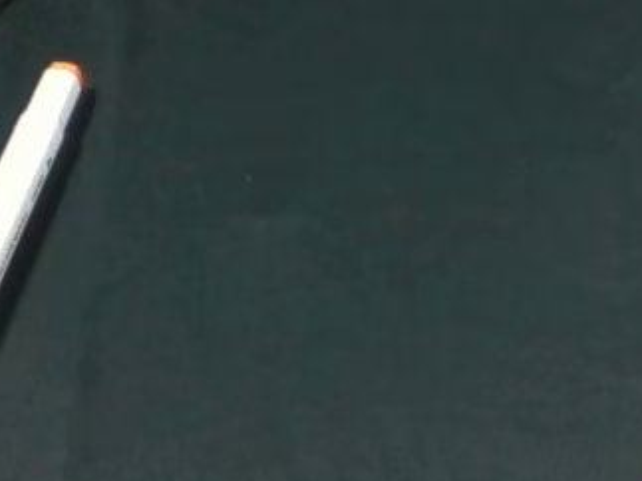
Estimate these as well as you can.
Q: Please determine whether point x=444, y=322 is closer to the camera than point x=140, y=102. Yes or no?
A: Yes
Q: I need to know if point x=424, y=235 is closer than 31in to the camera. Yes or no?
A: Yes
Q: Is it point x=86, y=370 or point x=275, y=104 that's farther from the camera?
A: Point x=275, y=104
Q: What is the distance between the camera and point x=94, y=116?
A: 18.5in
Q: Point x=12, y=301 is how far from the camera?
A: 16.5in
